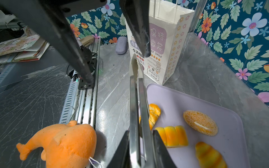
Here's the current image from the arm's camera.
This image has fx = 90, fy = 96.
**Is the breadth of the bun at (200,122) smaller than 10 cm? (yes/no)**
yes

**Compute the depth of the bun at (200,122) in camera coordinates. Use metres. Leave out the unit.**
0.315

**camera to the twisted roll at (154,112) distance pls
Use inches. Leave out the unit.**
13.6

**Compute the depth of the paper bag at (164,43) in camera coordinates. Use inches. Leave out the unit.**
11.8

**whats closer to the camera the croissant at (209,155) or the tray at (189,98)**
croissant

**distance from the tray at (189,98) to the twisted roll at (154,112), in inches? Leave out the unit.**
7.0

